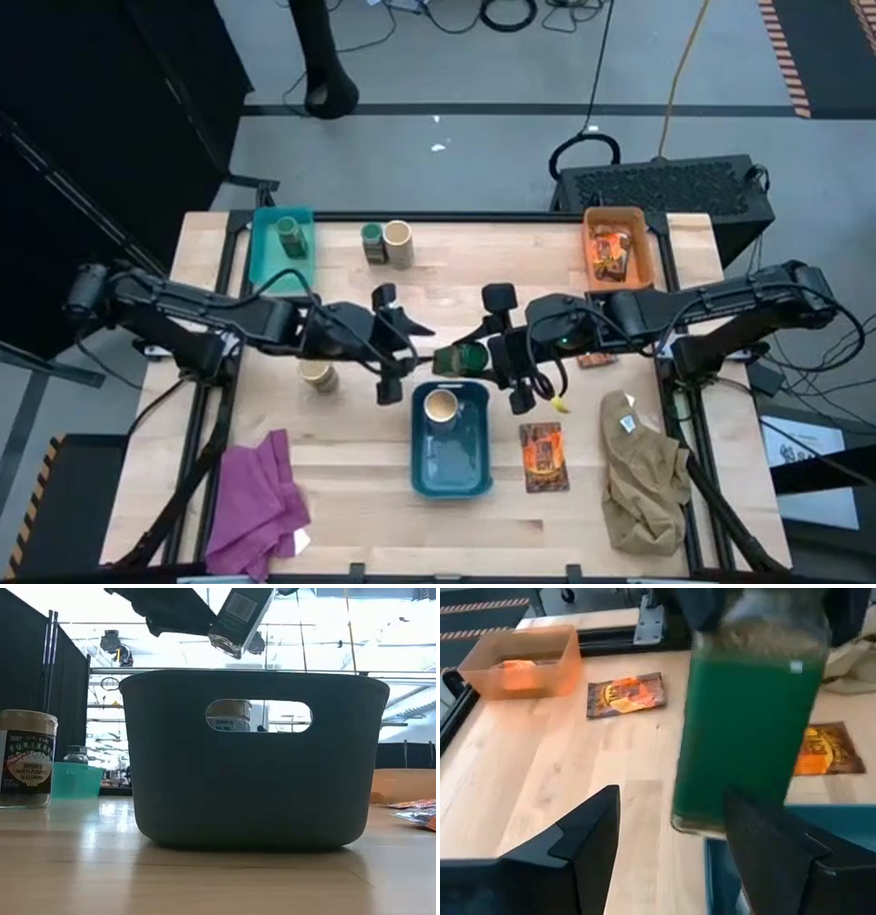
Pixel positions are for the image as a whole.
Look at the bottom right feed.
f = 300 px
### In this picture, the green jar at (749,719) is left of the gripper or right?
right

